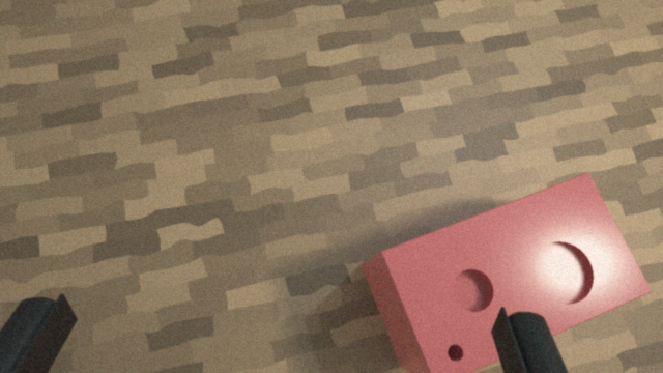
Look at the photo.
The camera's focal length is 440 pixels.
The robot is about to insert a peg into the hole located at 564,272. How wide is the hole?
roughly 1.1 inches
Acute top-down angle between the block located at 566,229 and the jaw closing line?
roughly 23°
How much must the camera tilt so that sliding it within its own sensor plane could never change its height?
roughly 16°
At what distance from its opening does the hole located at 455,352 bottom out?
roughly 0.4 inches
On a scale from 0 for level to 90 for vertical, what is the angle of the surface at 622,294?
roughly 0°
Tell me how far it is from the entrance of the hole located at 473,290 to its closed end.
roughly 0.3 inches
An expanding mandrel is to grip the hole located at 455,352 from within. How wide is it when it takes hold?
roughly 0.3 inches
